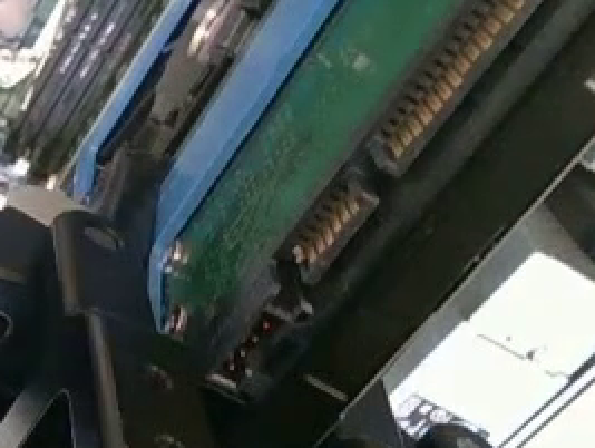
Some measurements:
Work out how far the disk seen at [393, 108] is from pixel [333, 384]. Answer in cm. 3.4
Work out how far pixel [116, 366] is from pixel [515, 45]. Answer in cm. 5.2
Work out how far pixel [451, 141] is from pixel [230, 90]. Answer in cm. 4.6
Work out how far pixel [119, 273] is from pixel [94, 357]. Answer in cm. 2.3
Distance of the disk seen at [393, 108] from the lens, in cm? 9.9
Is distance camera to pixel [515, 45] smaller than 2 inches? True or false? False.
